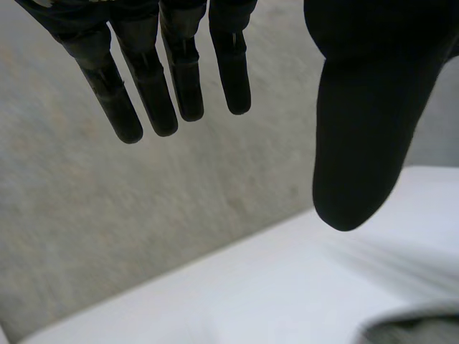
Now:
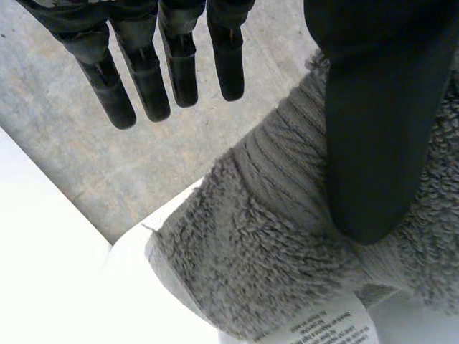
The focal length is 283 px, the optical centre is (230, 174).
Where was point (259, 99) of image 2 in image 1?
[205, 227]
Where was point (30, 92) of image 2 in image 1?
out of view
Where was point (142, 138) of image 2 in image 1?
[84, 242]
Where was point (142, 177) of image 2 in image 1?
[71, 279]
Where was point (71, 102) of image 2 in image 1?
[24, 195]
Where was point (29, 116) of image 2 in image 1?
out of view
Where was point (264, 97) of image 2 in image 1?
[209, 226]
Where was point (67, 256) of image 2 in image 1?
out of view
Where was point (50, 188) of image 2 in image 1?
out of view
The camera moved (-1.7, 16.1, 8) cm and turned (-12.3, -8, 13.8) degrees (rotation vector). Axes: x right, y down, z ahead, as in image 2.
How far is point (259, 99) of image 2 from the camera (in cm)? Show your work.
Match in image 1: (205, 227)
Lens distortion: small
Without the rotation = (205, 227) rotated by (12.3, 8, -13.8) degrees = (250, 166)
Parallax in y = 166 − 99 = 67 px
Pixels from centre = 166 − 174 = -8 px
Depth = (focal length × move down − pixels from centre × move ahead) ÷ parallax = (283 × 16.1 − (-8) × 8) ÷ 67 = (4556.3 − (-64)) ÷ 67 = 4620.3 ÷ 67 = 69.0 cm
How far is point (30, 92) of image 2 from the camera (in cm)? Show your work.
Match in image 1: out of view, so can't triangulate
Depth by eye ≈ 57.8 cm
